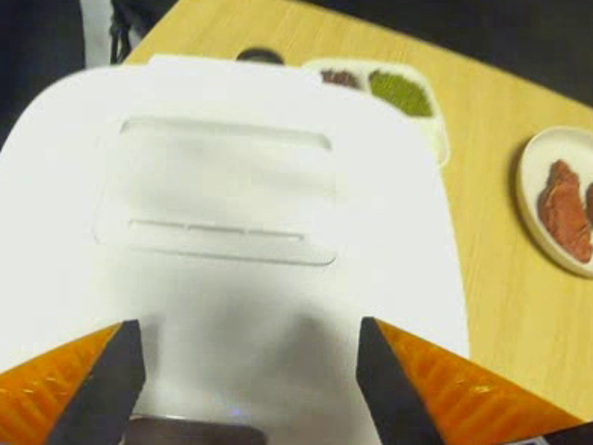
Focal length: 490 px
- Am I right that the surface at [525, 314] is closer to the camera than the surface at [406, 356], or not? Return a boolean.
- false
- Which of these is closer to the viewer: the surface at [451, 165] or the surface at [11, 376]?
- the surface at [11, 376]
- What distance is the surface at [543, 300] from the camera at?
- 42.4 cm
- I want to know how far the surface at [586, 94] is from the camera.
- 65.0 cm
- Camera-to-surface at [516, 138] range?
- 52.7 cm
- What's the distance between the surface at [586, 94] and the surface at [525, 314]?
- 46.9 cm
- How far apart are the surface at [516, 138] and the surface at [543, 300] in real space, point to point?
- 22.4 cm
